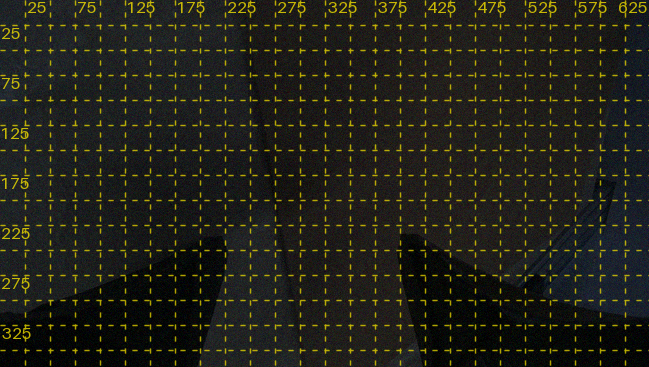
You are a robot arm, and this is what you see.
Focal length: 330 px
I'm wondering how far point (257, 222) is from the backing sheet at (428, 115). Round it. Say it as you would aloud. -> twelve centimetres
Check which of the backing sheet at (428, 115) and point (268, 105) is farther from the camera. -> the backing sheet at (428, 115)
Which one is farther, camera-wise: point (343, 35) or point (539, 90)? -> point (539, 90)
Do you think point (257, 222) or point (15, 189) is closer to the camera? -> point (15, 189)
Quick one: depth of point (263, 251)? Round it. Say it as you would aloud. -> seventeen centimetres
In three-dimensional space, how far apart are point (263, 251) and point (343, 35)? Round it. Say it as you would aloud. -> eleven centimetres
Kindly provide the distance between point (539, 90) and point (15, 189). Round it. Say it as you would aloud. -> thirty-four centimetres
